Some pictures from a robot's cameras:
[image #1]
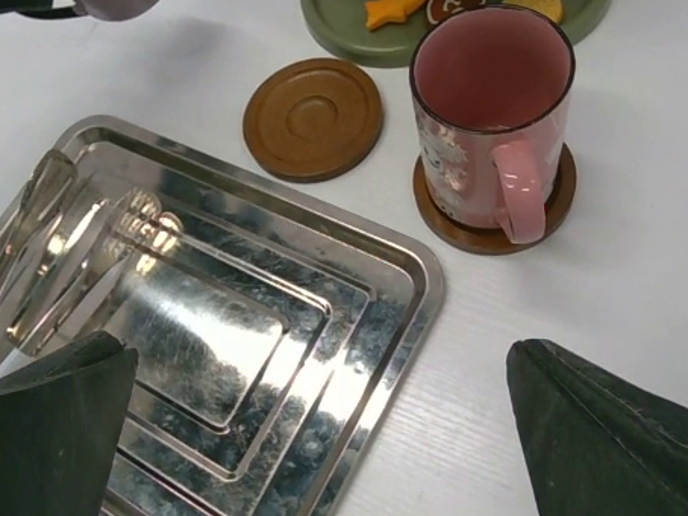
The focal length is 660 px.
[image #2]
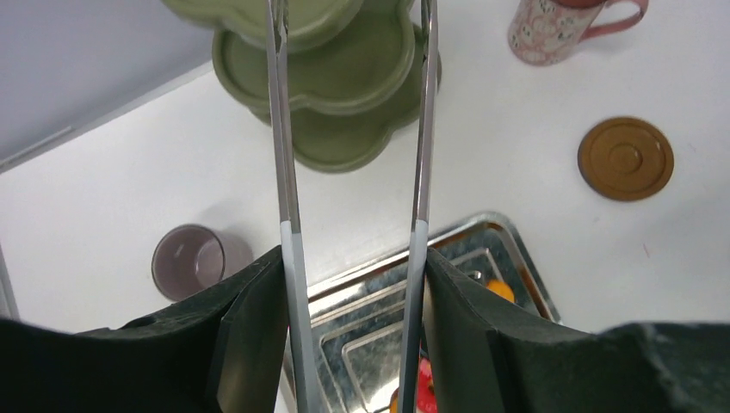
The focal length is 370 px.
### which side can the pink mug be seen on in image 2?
right

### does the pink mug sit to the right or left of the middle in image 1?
right

